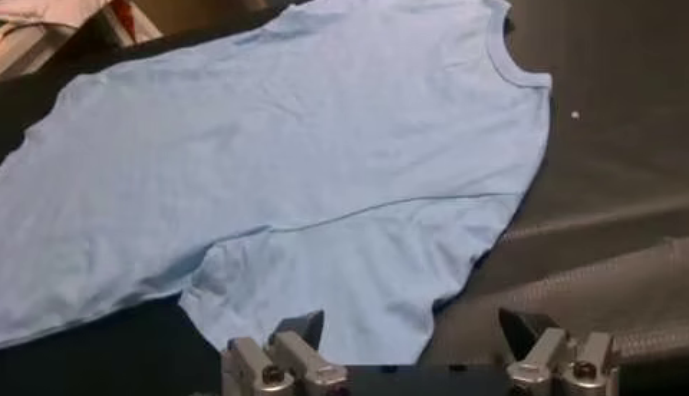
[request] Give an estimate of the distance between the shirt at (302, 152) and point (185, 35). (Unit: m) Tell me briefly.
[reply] Close to 0.407 m.
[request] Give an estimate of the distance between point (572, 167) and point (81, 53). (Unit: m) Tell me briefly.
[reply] Close to 1.302 m.
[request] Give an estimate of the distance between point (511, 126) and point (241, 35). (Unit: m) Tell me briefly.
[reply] Close to 0.413 m.
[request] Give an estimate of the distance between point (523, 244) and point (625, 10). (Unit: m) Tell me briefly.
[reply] Close to 0.296 m.
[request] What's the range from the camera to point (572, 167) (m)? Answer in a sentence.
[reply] The camera is 0.312 m from point (572, 167).
